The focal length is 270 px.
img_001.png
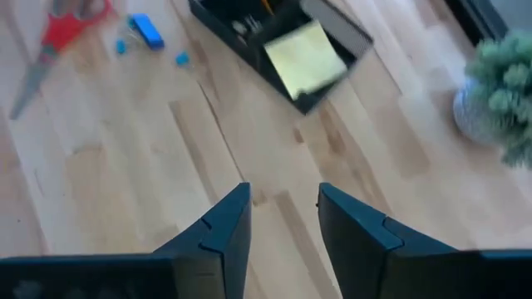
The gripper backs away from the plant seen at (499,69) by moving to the left.
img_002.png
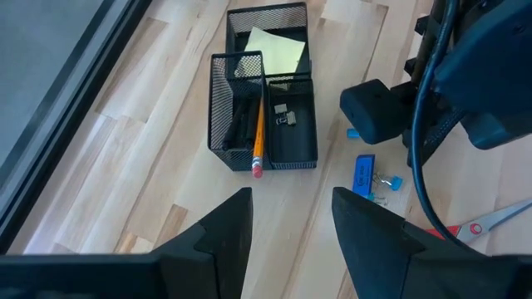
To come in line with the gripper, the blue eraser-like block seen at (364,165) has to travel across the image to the left.
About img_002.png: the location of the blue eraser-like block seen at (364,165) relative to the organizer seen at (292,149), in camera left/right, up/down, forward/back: 8.1cm to the right, 2.0cm down and 2.6cm back
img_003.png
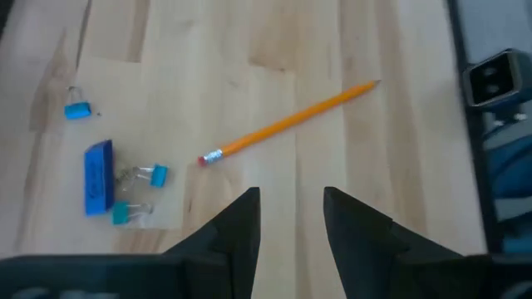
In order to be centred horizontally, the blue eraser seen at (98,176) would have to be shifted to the right.
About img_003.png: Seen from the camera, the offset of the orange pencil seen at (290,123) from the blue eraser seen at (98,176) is 13.3cm to the right, 4.1cm up and 5.3cm forward.
